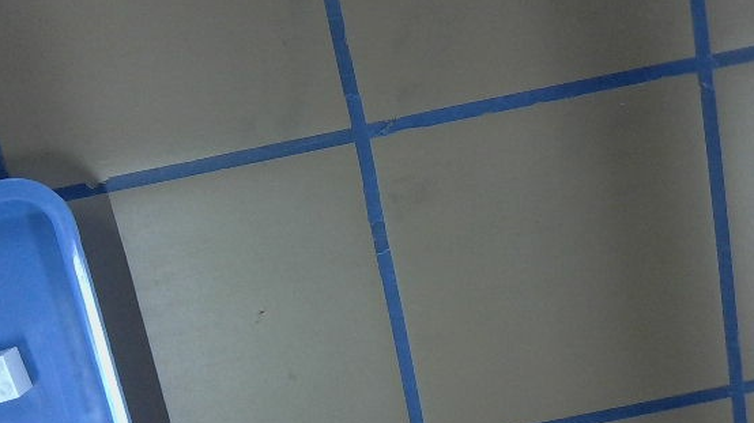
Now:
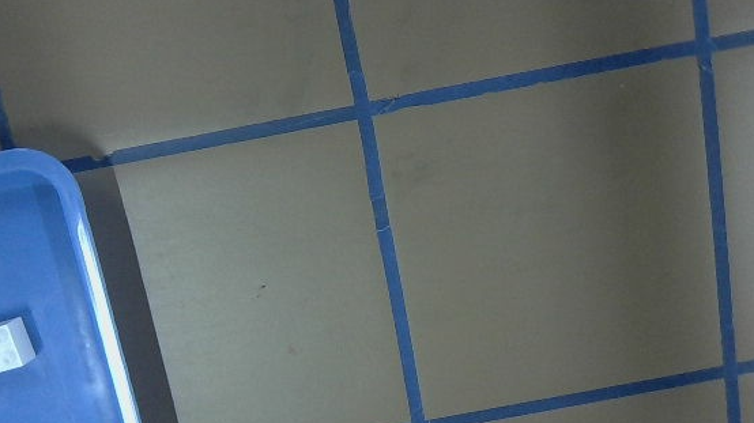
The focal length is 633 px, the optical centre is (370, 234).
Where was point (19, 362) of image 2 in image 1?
[15, 393]
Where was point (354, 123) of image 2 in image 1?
[351, 145]
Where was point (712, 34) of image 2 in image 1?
[713, 51]
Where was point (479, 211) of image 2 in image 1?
[480, 233]
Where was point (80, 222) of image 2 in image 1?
[76, 251]
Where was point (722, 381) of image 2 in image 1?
[729, 400]
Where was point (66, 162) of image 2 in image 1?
[60, 190]
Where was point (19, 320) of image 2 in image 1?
[15, 350]
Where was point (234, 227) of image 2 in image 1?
[232, 253]
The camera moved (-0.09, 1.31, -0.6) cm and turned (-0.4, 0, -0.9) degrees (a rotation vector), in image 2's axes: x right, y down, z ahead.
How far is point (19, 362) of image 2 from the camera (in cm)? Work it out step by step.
Match in image 1: (15, 393)
Lens distortion: small
Corrected for the turn = (15, 393) rotated by (0.4, 0, 0.9) degrees = (13, 383)
Disparity in y = 383 - 362 = 21 px
Pixels from centre = 383 - 234 = 149 px
Depth = (focal length * move down - pixels from centre * move ahead) / disparity = (633 * 1.31 - 149 * (-0.6)) / 21 = (829.23 - (-89.4)) / 21 = 918.63 / 21 = 43.7 cm
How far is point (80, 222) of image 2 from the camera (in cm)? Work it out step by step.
Match in image 1: (76, 251)
Lens distortion: small
Corrected for the turn = (76, 251) rotated by (0.4, 0, 0.9) degrees = (76, 242)
Disparity in y = 242 - 222 = 20 px
Pixels from centre = 242 - 234 = 8 px
Depth = (focal length * move down - pixels from centre * move ahead) / disparity = (633 * 1.31 - 8 * (-0.6)) / 20 = (829.23 - (-4.8)) / 20 = 834.03 / 20 = 41.7 cm
